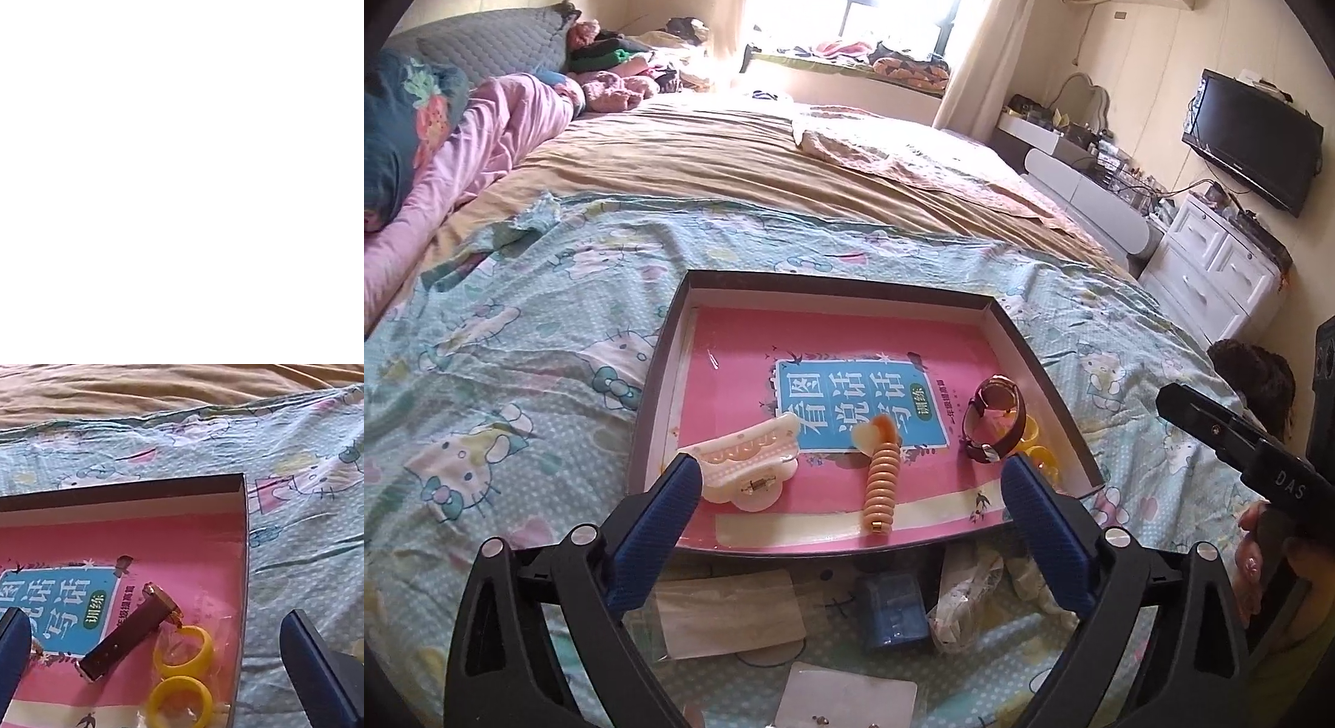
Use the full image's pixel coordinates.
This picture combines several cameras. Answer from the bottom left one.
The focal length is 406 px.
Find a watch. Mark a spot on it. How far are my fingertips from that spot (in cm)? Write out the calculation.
Where the fingertips would meet: pixel (159, 623), depth ≈ 12.9 cm
Watch: pixel (126, 639), depth ≈ 21.8 cm
Ahead = object depth - fingertip depth = 21.8 - 12.9 = 8.9 cm
Right of the fingertips ≈ -1.7 cm
Down from the fingertips ≈ 3.4 cm
Distance = sqrt(ahead^2 + right^2 + down^2) = sqrt(8.9^2 + (-1.7)^2 + 3.4^2) = 9.7 cm
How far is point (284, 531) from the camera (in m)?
0.30
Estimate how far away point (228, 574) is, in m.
0.29
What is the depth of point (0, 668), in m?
0.10
